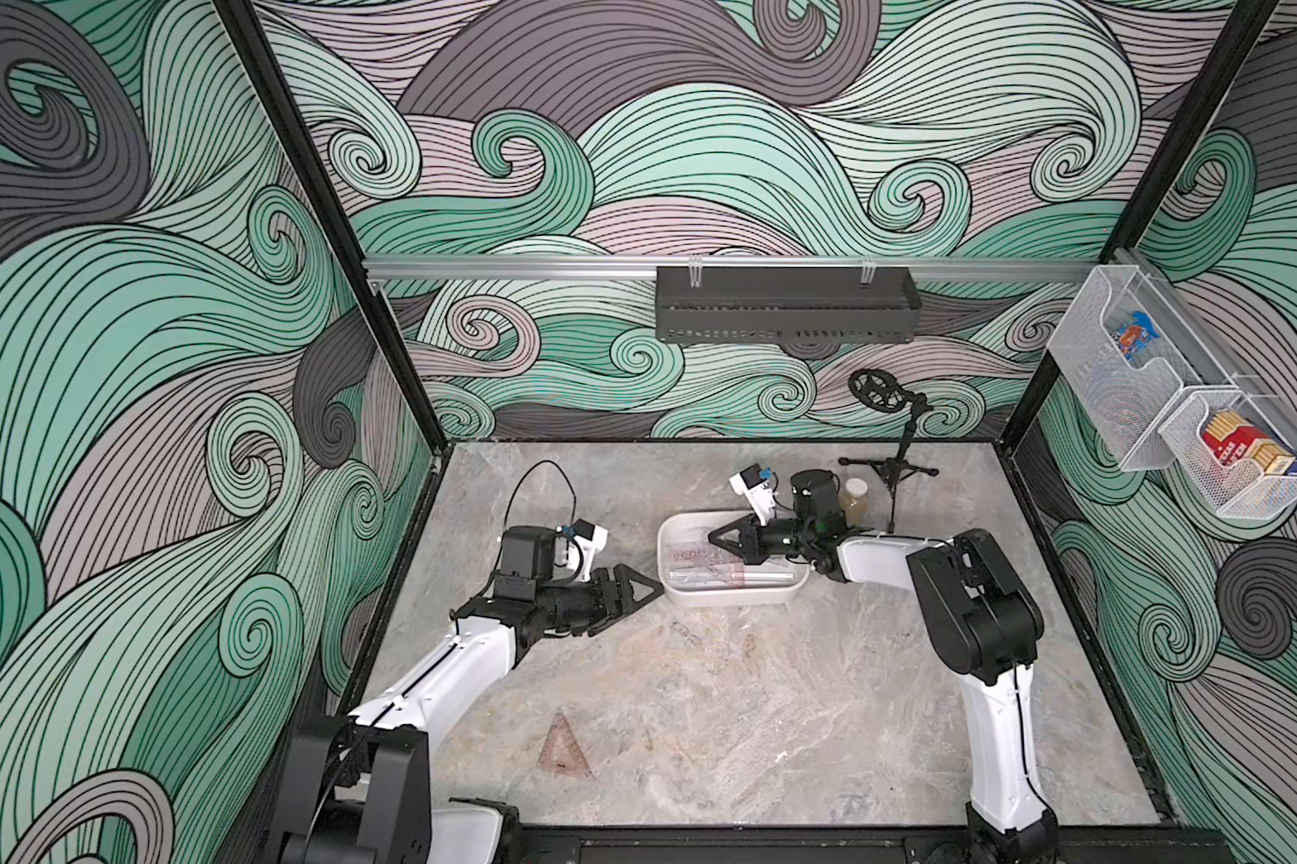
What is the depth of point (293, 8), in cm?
73.1
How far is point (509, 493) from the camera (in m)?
1.15
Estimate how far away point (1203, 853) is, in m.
0.77
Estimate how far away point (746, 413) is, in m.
1.23
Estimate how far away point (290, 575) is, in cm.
83.0
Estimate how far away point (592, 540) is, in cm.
81.8
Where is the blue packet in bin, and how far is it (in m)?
(1131, 340), 0.857 m
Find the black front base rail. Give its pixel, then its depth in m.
(1127, 857), 0.766 m
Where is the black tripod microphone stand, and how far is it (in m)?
(883, 391), 0.980 m
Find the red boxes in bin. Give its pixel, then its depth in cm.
(1229, 437), 67.7 cm
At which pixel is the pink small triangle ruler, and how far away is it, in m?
(562, 751), 0.846 m
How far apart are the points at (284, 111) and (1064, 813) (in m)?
1.38
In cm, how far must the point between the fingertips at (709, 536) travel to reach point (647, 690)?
25.8
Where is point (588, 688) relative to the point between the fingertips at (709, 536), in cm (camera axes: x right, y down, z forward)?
-18.5, 22.3, -8.4
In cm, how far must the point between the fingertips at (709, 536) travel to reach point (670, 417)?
34.3
